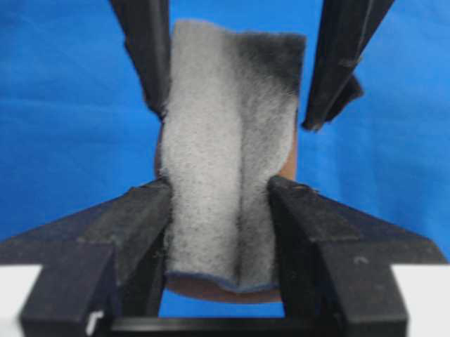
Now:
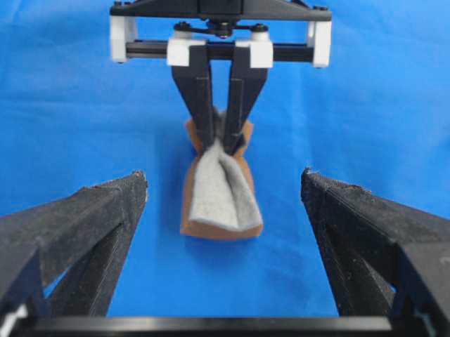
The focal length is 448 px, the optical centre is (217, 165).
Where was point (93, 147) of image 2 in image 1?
[79, 162]
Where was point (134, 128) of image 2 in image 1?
[128, 140]
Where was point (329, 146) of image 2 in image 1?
[362, 173]
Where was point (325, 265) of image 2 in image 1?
on the gripper
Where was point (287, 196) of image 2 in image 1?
hidden
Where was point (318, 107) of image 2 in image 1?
[352, 121]
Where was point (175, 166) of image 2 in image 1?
hidden
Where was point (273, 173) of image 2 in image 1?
hidden
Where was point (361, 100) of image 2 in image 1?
[404, 114]
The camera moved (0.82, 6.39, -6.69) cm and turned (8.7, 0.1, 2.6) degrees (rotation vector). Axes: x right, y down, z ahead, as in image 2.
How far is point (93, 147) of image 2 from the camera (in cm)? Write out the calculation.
Same point in image 1: (79, 162)
Lens distortion: small
With the camera's turn undone = (79, 162) rotated by (-8.7, -0.1, -2.6) degrees = (78, 237)
Shift in y = 237 - 147 = 90 px
Pixels from centre = 237 - 165 = 72 px
Depth = (focal length * move down - pixels from centre * move ahead) / shift = (448 * 6.39 - 72 * (-6.69)) / 90 = (2862.72 - (-481.68)) / 90 = 3344.4 / 90 = 37.2 cm
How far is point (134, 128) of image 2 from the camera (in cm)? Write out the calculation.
Same point in image 1: (128, 140)
Lens distortion: small
With the camera's turn undone = (128, 140) rotated by (-8.7, -0.1, -2.6) degrees = (127, 212)
Shift in y = 212 - 128 = 84 px
Pixels from centre = 212 - 165 = 47 px
Depth = (focal length * move down - pixels from centre * move ahead) / shift = (448 * 6.39 - 47 * (-6.69)) / 84 = (2862.72 - (-314.43)) / 84 = 3177.15 / 84 = 37.8 cm
